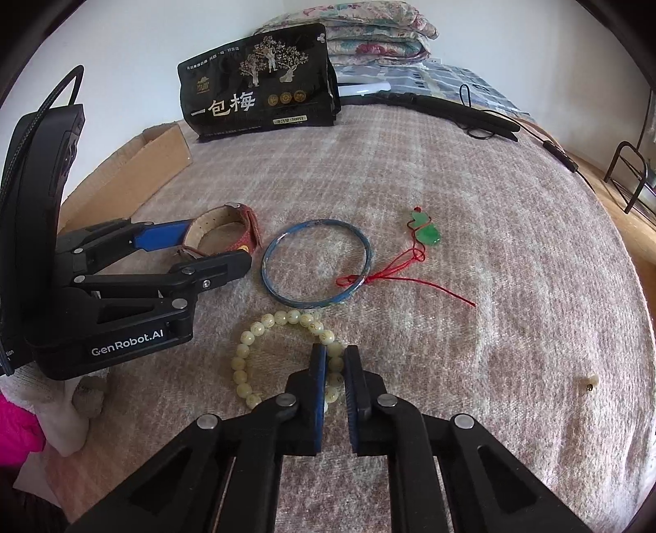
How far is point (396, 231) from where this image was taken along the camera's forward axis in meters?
0.17

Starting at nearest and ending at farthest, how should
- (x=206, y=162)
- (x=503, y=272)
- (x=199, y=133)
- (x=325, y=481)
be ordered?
(x=325, y=481), (x=503, y=272), (x=206, y=162), (x=199, y=133)

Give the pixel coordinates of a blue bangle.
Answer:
(315, 262)

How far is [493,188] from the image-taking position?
0.18 metres

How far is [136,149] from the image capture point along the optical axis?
0.976 feet

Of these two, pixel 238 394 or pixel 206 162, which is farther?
pixel 206 162

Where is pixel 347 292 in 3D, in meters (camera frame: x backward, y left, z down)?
(-0.138, -0.009, 0.004)

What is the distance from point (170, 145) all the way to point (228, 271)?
9.43 inches

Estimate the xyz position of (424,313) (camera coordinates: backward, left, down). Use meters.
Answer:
(-0.130, -0.051, 0.015)

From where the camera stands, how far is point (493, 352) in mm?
112

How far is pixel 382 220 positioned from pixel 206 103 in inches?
12.98

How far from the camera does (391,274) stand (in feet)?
0.48

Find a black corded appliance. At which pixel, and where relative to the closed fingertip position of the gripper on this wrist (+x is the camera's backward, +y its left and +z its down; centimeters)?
(455, 110), offset (-14.2, -18.4, -29.4)

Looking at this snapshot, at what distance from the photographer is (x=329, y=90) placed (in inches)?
9.69

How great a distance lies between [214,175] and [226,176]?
0.071 feet

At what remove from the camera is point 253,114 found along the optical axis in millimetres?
282

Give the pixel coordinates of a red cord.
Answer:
(371, 278)

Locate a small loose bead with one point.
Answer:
(591, 381)

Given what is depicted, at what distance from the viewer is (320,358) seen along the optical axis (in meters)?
0.11

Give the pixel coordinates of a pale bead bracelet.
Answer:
(283,352)

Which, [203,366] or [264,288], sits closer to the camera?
[203,366]

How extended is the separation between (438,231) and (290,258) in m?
0.10
